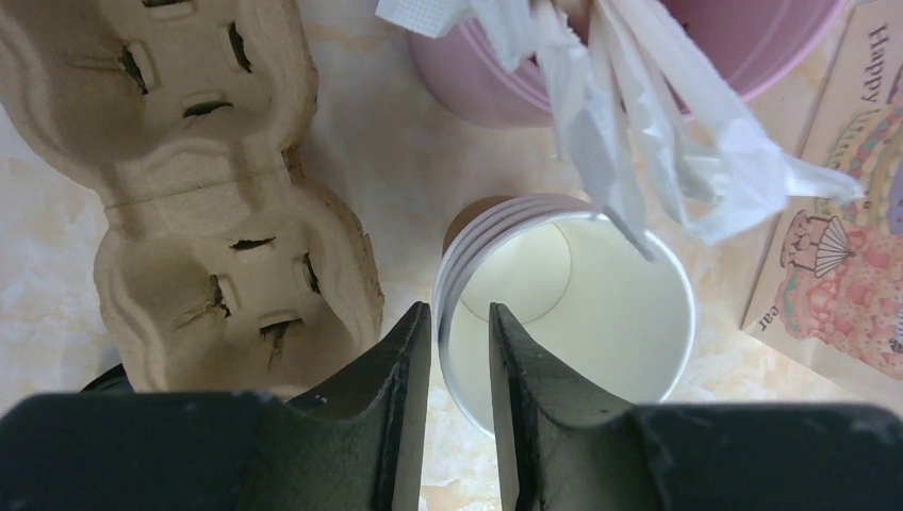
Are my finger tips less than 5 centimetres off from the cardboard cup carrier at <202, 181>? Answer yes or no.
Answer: no
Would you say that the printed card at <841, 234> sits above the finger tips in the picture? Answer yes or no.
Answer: yes
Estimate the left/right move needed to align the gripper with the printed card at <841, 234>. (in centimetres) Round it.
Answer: 21 centimetres to the right
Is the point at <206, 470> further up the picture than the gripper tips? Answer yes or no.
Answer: no
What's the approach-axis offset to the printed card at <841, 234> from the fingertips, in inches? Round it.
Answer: about 4 inches
